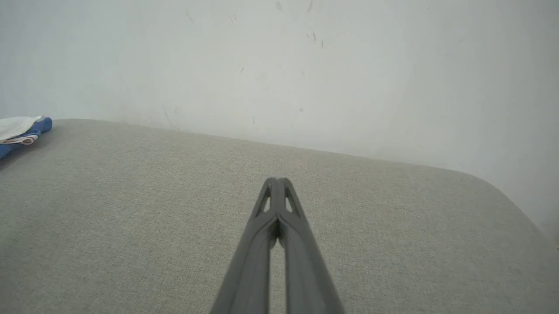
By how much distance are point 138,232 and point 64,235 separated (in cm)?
8.5

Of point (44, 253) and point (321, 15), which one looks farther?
point (321, 15)

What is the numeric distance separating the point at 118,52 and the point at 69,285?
585 millimetres

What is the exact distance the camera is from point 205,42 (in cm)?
48.9

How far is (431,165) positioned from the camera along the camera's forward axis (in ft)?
1.810

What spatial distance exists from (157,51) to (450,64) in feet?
2.169

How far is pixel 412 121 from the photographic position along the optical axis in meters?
0.501

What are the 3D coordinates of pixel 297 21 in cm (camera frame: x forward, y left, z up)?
(43.5, -3.6, 31.2)

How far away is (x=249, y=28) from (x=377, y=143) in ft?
1.333

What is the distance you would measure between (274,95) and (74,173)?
417 mm

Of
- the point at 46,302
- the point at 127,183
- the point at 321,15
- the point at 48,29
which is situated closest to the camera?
the point at 46,302

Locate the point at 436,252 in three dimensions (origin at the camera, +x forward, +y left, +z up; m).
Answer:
(0.255, -0.190, -0.097)

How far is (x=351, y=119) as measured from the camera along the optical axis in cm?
52.8

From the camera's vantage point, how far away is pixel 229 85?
538mm

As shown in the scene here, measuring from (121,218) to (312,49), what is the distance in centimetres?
46.2

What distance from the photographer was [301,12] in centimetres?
42.5

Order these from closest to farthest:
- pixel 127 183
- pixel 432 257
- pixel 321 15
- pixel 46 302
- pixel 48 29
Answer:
1. pixel 46 302
2. pixel 432 257
3. pixel 127 183
4. pixel 321 15
5. pixel 48 29

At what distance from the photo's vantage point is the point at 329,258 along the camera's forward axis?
0.240 metres

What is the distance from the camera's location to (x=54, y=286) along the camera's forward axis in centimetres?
19.7

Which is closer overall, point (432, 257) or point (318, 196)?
point (432, 257)

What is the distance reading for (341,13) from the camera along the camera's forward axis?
41.3 centimetres

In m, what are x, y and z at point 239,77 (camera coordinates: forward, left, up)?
(0.522, 0.097, 0.233)

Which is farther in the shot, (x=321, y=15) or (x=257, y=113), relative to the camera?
(x=257, y=113)
